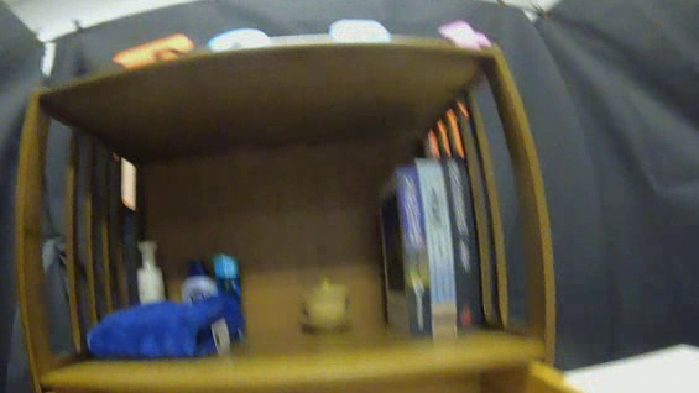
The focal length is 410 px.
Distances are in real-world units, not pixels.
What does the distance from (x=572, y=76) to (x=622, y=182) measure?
65.4cm

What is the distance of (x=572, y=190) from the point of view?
1401 mm

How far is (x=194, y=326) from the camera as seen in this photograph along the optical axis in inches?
16.80

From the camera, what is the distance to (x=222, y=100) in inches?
22.85

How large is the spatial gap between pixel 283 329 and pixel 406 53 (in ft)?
1.888

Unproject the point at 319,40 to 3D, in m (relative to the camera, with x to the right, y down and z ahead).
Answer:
(-0.029, -0.230, 0.476)

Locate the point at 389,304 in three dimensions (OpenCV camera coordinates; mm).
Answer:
(64, 189, 607)

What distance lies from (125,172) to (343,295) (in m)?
0.495

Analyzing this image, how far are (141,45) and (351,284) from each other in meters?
1.709

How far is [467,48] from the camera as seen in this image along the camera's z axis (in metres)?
0.495

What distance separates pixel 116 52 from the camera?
1.633 meters

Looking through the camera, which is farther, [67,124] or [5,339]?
[5,339]

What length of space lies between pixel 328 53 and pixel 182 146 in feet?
1.248

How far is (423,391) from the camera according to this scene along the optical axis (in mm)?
428

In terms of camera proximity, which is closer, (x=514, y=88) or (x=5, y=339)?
(x=514, y=88)

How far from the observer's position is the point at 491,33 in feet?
6.121

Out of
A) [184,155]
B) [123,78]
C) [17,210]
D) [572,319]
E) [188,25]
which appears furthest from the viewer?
[188,25]

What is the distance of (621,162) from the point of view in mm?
1295

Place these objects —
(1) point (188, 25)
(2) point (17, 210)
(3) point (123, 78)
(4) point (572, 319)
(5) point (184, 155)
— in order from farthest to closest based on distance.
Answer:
(1) point (188, 25)
(4) point (572, 319)
(5) point (184, 155)
(3) point (123, 78)
(2) point (17, 210)

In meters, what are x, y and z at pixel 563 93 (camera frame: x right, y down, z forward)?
(0.941, -0.600, 1.587)

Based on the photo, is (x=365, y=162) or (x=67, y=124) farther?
(x=365, y=162)

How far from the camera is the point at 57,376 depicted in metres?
0.310

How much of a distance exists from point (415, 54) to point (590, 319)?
124.7 centimetres
